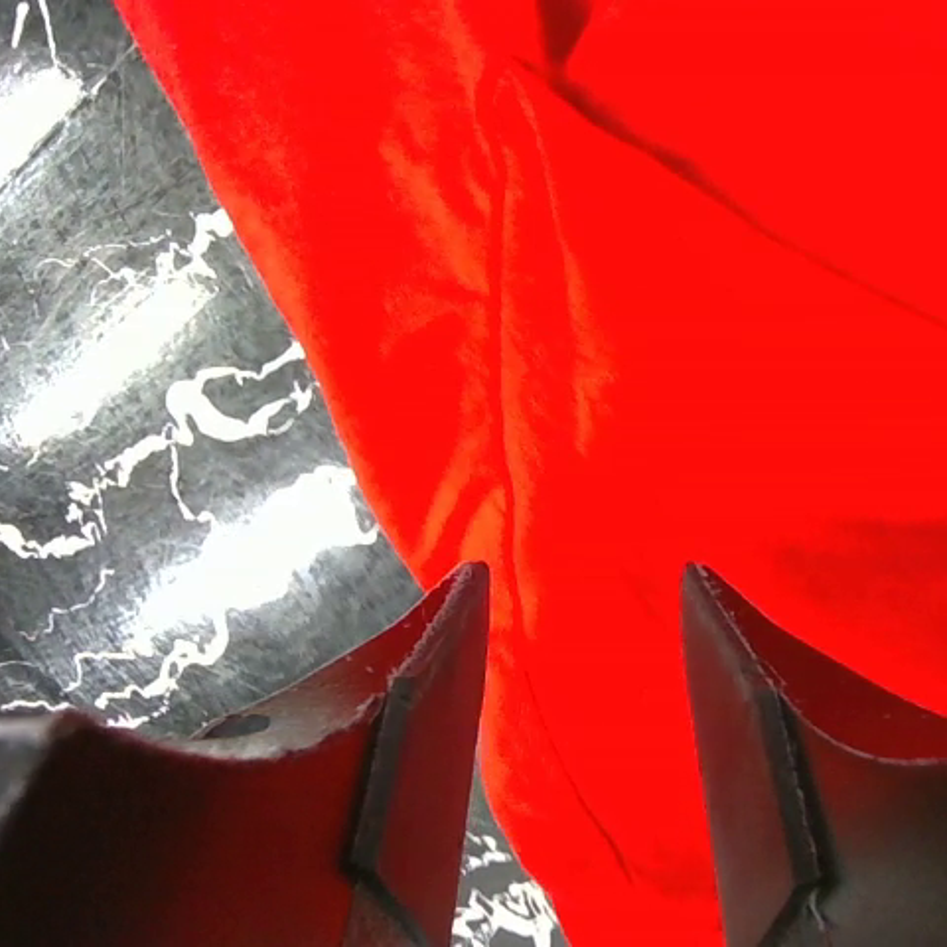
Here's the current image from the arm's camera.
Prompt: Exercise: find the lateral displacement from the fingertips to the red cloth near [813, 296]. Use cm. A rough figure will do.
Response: Approximately 4 cm to the right.

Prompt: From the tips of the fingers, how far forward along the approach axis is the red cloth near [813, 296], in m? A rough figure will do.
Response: I'd say 0.04 m.

